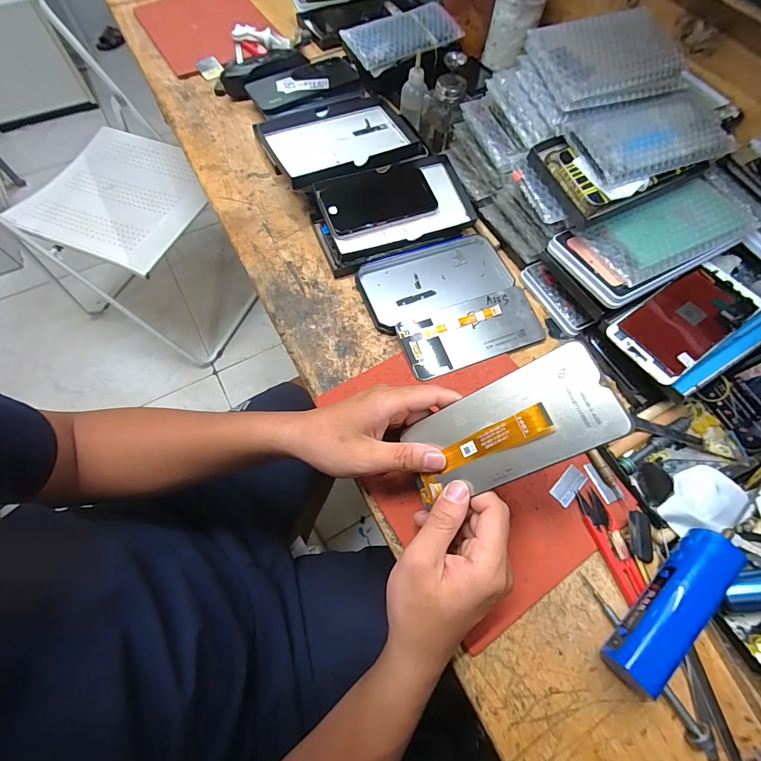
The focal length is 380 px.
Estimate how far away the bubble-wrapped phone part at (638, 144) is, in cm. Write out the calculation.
Opposite edges: (577, 152), (717, 114)
True span ≈ 14.9 cm
Apparent span = √((717 - 577)² + (152 - 114)²) = 145 px
Depth = focal length × true span / apparent span = 380 × 14.9 / 145 = 39.0 cm
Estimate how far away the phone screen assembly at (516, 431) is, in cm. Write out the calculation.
Opposite edges: (420, 492), (623, 405)
True span ≈ 16.2 cm
Apparent span = √((623 - 420)² + (492 - 405)²) = 221 px
Depth = focal length × true span / apparent span = 380 × 16.2 / 221 = 27.9 cm
